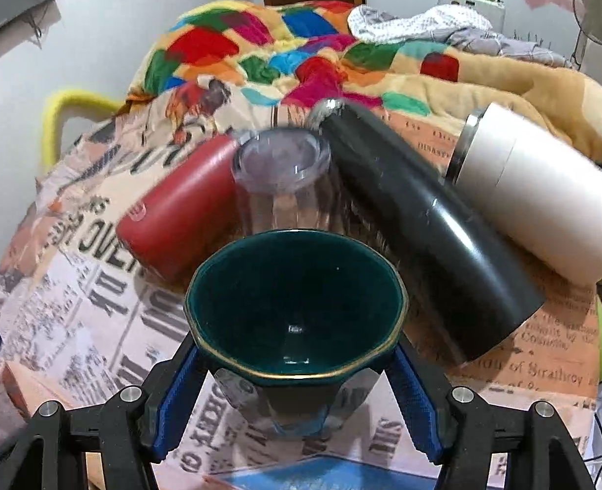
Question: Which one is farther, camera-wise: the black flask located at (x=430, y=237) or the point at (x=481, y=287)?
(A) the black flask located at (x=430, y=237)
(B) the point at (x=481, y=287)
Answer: (A) the black flask located at (x=430, y=237)

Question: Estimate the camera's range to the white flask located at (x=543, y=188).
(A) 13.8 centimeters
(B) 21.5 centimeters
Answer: (A) 13.8 centimeters

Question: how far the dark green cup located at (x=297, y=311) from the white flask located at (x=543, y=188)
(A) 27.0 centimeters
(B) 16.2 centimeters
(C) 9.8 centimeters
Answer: (B) 16.2 centimeters

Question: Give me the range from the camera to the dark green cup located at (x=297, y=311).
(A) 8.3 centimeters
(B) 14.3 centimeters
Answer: (B) 14.3 centimeters

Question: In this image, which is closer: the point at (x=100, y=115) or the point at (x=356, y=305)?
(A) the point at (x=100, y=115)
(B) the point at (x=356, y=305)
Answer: (B) the point at (x=356, y=305)

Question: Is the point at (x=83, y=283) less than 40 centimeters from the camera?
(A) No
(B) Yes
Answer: (B) Yes

